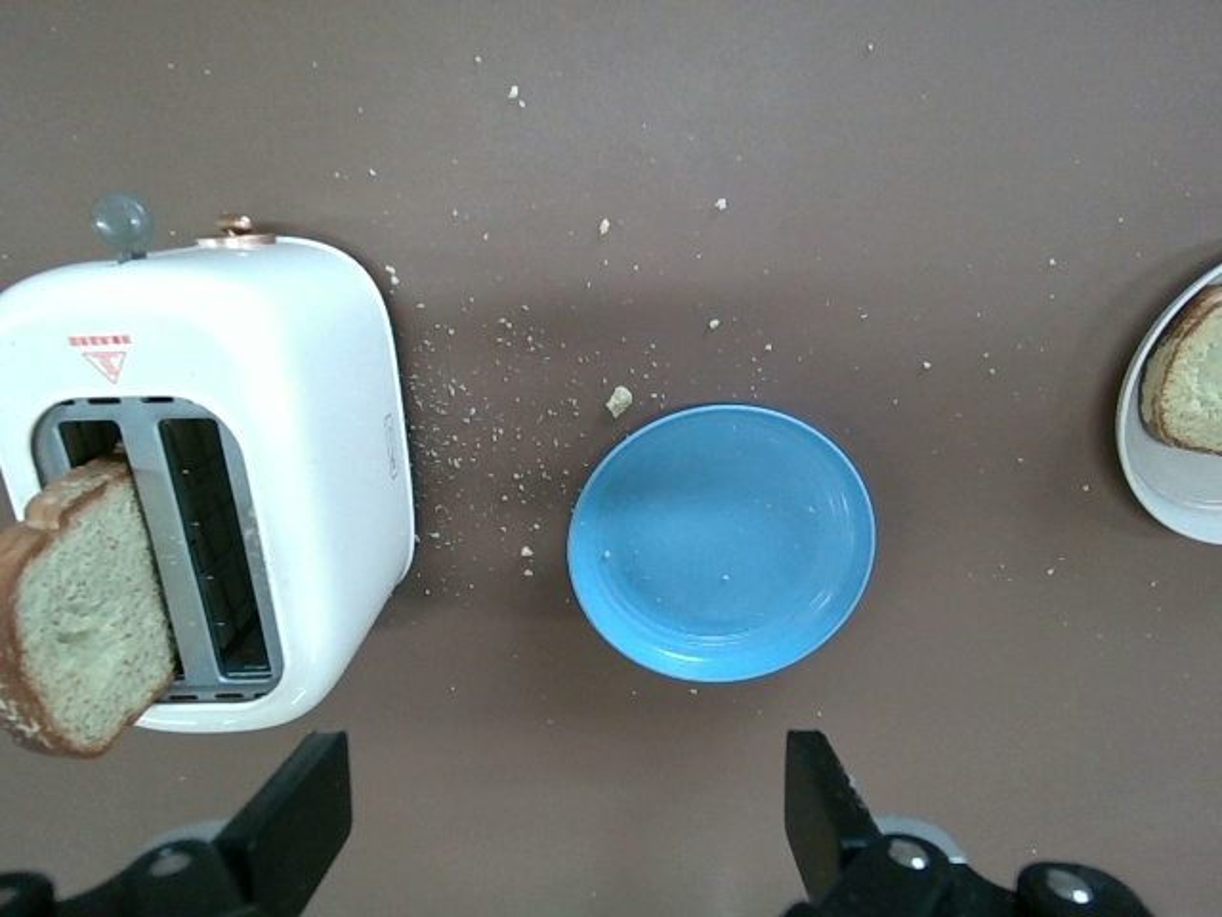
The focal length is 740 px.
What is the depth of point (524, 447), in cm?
47.4
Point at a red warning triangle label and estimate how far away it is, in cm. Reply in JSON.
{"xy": [107, 362], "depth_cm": 29.1}
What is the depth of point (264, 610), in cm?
33.3
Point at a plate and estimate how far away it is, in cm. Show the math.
Pixel: (722, 526)
Endpoints: (569, 543), (875, 543)
Size in pixels = 875 - 569 = 306 px
Actual size ≈ 19.7 cm
Distance = focal length · actual size / size in pixels = 740 · 19.7 / 306 = 47.6 cm
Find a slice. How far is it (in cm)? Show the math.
Pixel: (86, 644)
Endpoints: (87, 463), (87, 755)
Size in pixels = 755 - 463 = 292 px
Actual size ≈ 11.8 cm
Distance = focal length · actual size / size in pixels = 740 · 11.8 / 292 = 29.9 cm
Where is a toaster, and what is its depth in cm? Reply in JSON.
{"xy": [231, 358], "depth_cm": 29.5}
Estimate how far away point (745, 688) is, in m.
0.54
